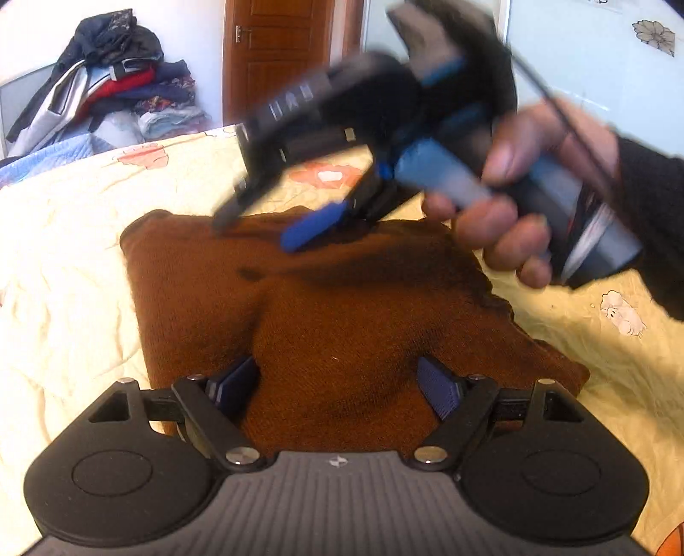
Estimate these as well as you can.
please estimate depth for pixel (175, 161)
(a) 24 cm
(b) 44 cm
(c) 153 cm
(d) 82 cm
(b) 44 cm
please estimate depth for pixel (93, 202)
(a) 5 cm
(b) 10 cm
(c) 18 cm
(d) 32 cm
(d) 32 cm
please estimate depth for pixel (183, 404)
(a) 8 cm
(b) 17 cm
(a) 8 cm
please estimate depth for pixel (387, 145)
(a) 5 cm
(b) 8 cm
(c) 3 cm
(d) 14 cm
(d) 14 cm
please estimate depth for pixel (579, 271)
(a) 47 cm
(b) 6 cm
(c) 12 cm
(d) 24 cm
(c) 12 cm
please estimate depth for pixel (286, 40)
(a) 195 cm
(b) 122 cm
(a) 195 cm
